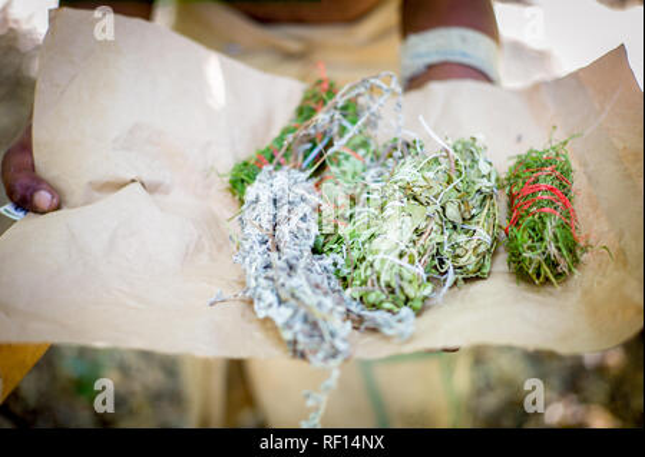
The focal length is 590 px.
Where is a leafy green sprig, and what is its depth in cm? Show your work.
Pixel: (542, 217)
Edge pixels: (541, 151), (543, 282)
Apparent size = √((543 − 541)² + (282 − 151)²) = 131 px
True size ≈ 8.2 cm
Depth = focal length × true size / apparent size = 590 × 8.2 / 131 = 36.9 cm
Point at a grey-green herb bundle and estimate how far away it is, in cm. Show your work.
Pixel: (414, 225)
Edge pixels: (341, 281), (492, 166)
Apparent size = √((492 − 341)² + (281 − 166)²) = 190 px
True size ≈ 12.0 cm
Depth = focal length × true size / apparent size = 590 × 12.0 / 190 = 37.3 cm
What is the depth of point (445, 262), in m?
0.378
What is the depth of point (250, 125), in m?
0.497
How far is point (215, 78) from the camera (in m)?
0.487
